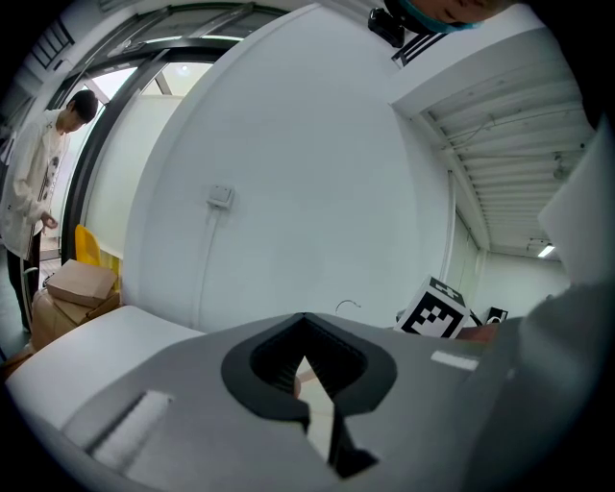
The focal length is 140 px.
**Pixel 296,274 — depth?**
63 cm or so.

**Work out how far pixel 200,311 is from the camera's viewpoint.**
Maybe 51 cm.

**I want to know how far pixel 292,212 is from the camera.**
That's 60 cm.

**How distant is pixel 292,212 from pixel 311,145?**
The distance is about 34 cm.

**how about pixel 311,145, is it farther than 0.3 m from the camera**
Yep

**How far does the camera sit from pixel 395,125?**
I'd estimate 78 cm.

